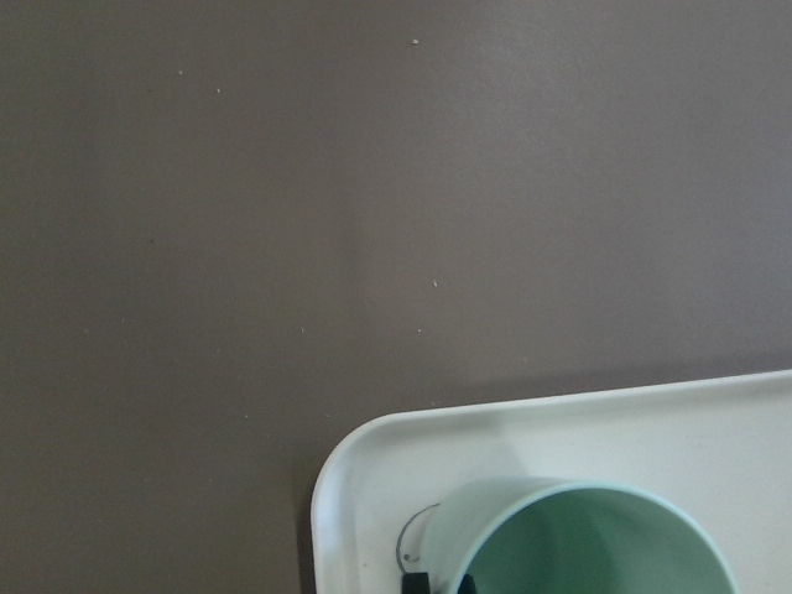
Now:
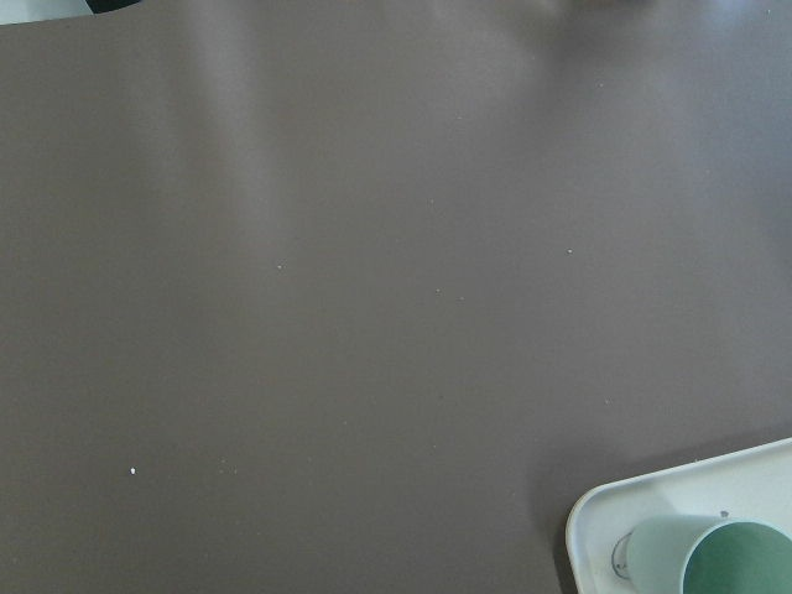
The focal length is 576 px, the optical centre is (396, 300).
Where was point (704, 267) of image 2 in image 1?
[638, 91]
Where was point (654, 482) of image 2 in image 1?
[495, 419]
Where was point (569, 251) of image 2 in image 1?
[415, 35]
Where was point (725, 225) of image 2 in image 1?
[682, 32]
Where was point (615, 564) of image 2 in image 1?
[402, 554]
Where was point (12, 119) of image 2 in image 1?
out of view
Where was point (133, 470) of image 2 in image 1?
out of view
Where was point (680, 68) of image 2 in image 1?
out of view
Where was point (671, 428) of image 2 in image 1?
[541, 337]
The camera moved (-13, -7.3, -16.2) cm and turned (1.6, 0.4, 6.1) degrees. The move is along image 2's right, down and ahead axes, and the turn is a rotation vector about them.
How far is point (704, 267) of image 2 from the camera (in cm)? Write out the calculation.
Same point in image 1: (638, 91)
Lens distortion: small
Without the rotation = (638, 91) rotated by (-1.6, -0.4, -6.1) degrees = (608, 86)
Disparity in y = 86 - 267 = -181 px
Pixels from centre = 86 - 300 = -214 px
Depth = (focal length * move down - pixels from centre * move ahead) / disparity = (576 * (-7.3) - (-214) * (-16.2)) / (-181) = (-4204.8 - 3466.8) / (-181) = -7671.6 / (-181) = 42.4 cm
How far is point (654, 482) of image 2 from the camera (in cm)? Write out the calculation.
Same point in image 1: (495, 419)
Lens distortion: small
Without the rotation = (495, 419) rotated by (-1.6, -0.4, -6.1) degrees = (504, 425)
Disparity in x = 504 - 654 = -150 px
Pixels from centre = 504 - 396 = 108 px
Depth = (focal length * move right - pixels from centre * move ahead) / disparity = (576 * (-13) - 108 * (-16.2)) / (-150) = (-7488 - (-1749.6)) / (-150) = -5738.4 / (-150) = 38.3 cm
